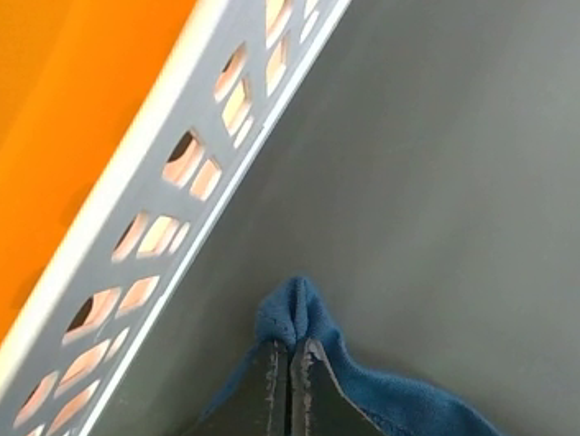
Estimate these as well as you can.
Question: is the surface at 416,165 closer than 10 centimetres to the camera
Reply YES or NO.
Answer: NO

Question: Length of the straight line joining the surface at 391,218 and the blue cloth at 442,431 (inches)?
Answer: 2.0 inches

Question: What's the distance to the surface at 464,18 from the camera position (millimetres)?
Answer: 153 millimetres

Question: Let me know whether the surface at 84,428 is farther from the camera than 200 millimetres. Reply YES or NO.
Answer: NO

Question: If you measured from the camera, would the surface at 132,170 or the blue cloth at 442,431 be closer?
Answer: the surface at 132,170

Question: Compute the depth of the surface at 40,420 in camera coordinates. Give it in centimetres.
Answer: 9.6 centimetres

